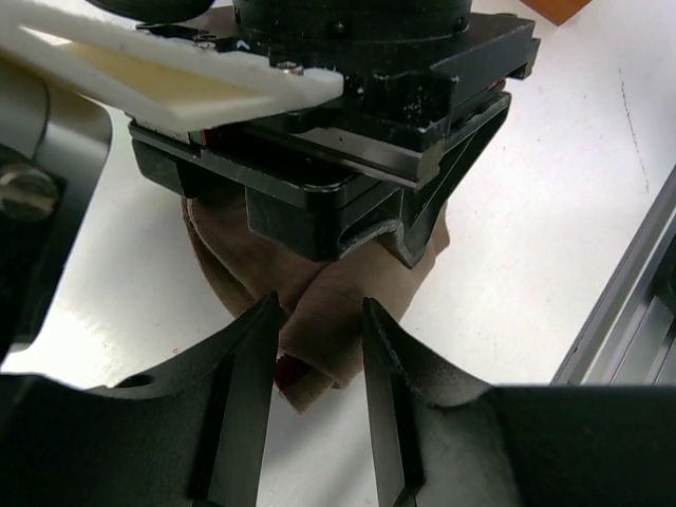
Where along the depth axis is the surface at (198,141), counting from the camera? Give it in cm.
8.2

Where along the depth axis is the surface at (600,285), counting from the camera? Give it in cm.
26.2

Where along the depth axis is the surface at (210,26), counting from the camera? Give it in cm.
8.8

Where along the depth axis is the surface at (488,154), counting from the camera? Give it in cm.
24.9

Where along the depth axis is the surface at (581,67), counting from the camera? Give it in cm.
30.0

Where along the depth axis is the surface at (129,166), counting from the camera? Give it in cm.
17.4

